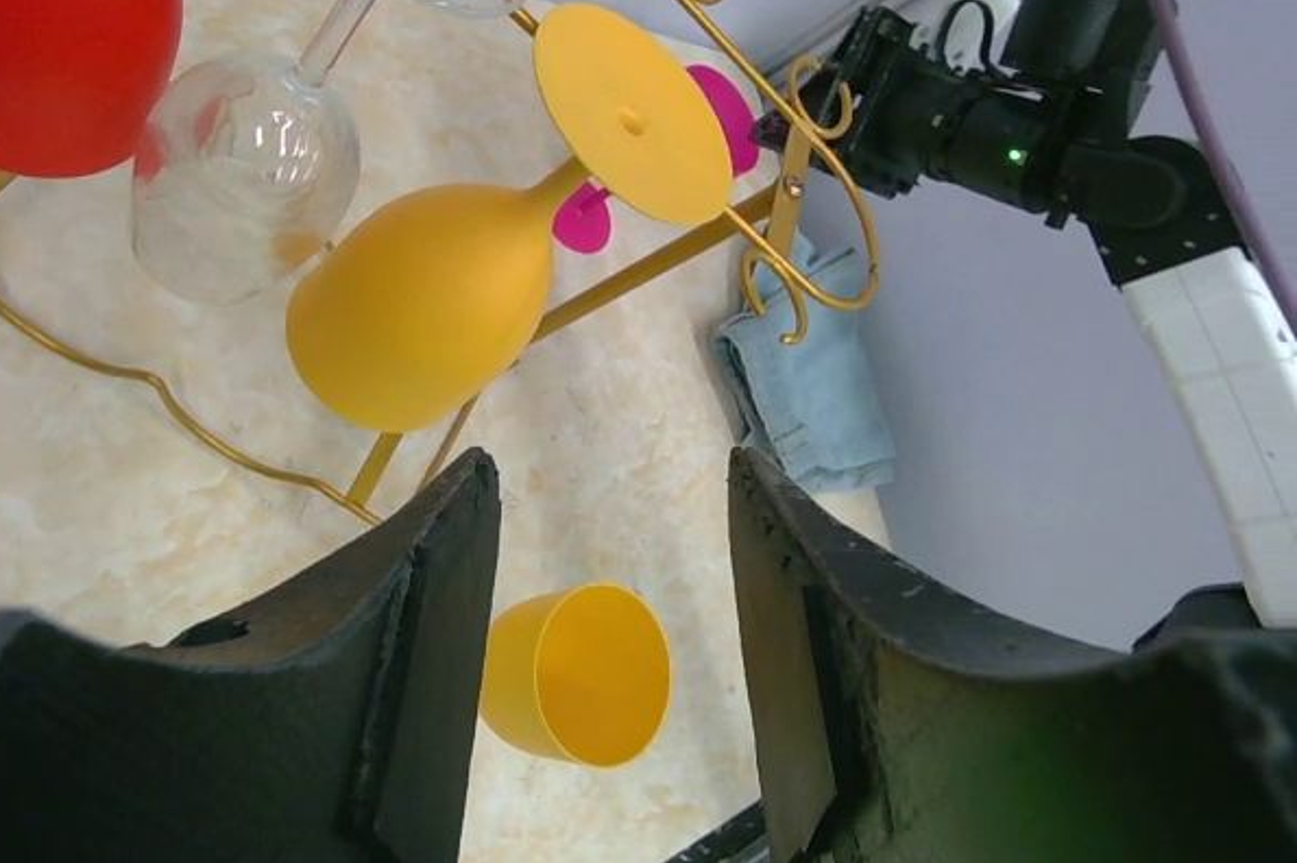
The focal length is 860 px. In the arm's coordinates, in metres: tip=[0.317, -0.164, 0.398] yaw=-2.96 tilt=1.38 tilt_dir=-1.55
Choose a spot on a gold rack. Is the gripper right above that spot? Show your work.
Gold rack: pixel (777, 201)
Going straight down, the gripper lands at: (143, 665)
Error right in the image ≈ 0.111 m
Error up in the image ≈ 0.137 m
Image right, in the arm's axes = (cos(yaw), sin(yaw)) = (cos(-2.96), sin(-2.96)) = (-0.984, -0.181)
Image up, in the arm's axes = (-sin(yaw), cos(yaw)) = (0.181, -0.984)
Move = error right × image right + error up × image up = 0.111 × (-0.984, -0.181) + 0.137 × (0.181, -0.984) = (-0.084, -0.155) m
Goal = tip + move = (0.317, -0.164) + (-0.084, -0.155) = (0.233, -0.319) m
Distance to move = √((-0.084)² + (-0.155)²) = 0.176 m
Lined up (within 0.02 m)? 0.176 ≥ 0.02, so no
